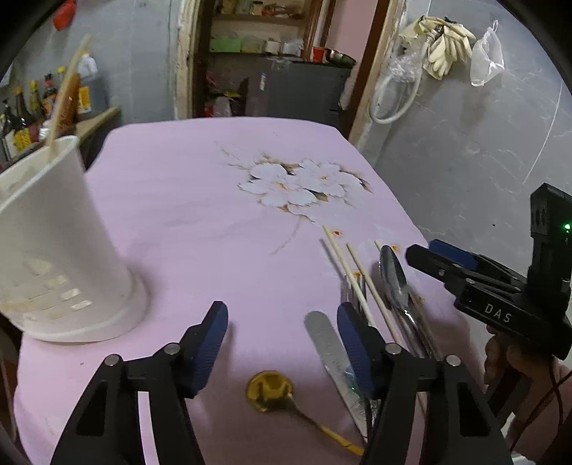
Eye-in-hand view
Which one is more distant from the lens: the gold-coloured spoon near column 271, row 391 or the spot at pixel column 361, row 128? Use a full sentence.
The farther one is the spot at pixel column 361, row 128.
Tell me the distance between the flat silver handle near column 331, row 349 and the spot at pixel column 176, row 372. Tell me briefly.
Close to 113 mm.
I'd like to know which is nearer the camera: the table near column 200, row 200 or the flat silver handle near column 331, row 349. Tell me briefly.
That would be the flat silver handle.
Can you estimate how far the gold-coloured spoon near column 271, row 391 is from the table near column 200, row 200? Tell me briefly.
roughly 194 mm
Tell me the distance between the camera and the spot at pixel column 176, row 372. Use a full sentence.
The camera is 65 mm from the spot at pixel column 176, row 372.
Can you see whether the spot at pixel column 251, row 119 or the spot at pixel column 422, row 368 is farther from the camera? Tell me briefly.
The spot at pixel column 251, row 119, by depth.
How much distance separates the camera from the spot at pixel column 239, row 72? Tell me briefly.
The depth is 1373 mm.
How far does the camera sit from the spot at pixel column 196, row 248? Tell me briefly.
That's 183 mm.
